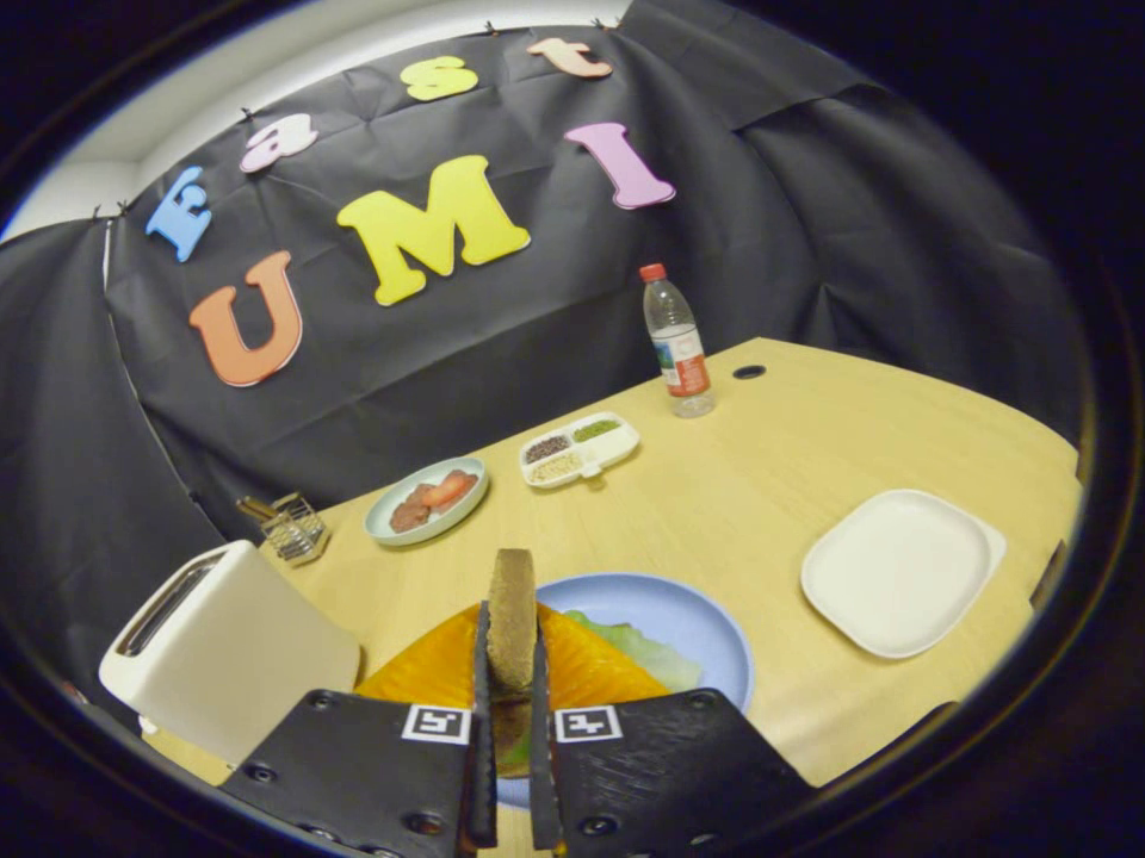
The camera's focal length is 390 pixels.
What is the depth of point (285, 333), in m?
0.719
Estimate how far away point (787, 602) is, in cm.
18.7
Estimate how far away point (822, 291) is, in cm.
70.3
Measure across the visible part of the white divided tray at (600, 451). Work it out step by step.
Real span ≈ 17.1 cm
Edge pixels: (522, 474), (633, 428)
Span in pixels = √((633 - 522)² + (474 - 428)²) = 120 px
